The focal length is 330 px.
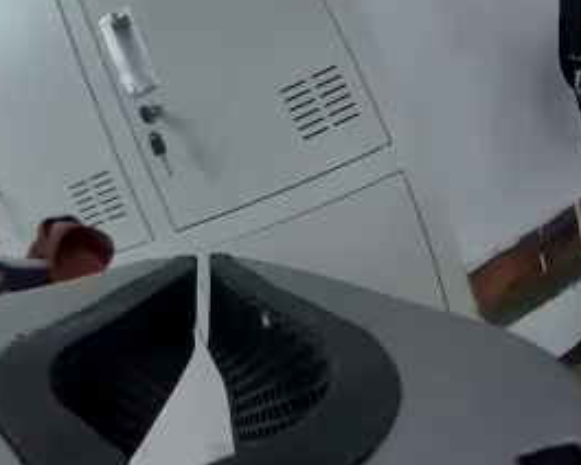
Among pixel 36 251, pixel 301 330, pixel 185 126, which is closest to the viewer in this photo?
pixel 301 330

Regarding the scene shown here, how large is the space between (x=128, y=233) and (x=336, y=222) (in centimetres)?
23.8

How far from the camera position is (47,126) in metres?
0.32

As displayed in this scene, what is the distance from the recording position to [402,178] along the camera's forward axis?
35.8 centimetres

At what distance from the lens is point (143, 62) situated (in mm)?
300

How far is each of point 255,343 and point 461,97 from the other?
0.81 meters

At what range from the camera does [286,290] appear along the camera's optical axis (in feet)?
0.31

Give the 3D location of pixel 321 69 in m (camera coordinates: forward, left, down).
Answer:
(0.312, -0.038, -0.159)

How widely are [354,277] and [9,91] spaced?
488 mm

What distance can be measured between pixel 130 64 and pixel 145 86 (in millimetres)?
33

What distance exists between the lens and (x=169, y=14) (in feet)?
0.92

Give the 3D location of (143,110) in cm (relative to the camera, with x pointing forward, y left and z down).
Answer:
(30.1, 14.9, -11.8)

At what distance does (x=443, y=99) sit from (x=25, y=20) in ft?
2.74

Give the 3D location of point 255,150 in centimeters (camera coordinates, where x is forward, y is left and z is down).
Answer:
(34.1, 3.5, -8.3)

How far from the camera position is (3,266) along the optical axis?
0.19 m

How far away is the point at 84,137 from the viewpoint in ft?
1.08

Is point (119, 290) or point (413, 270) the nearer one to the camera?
point (119, 290)

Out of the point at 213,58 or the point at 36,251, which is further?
the point at 213,58

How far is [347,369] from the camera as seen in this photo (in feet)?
0.23

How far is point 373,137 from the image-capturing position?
1.116 feet

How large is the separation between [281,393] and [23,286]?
21.6 cm

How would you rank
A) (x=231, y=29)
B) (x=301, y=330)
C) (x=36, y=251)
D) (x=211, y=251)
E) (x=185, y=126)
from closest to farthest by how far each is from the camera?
1. (x=301, y=330)
2. (x=36, y=251)
3. (x=231, y=29)
4. (x=185, y=126)
5. (x=211, y=251)

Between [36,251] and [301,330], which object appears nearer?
[301,330]
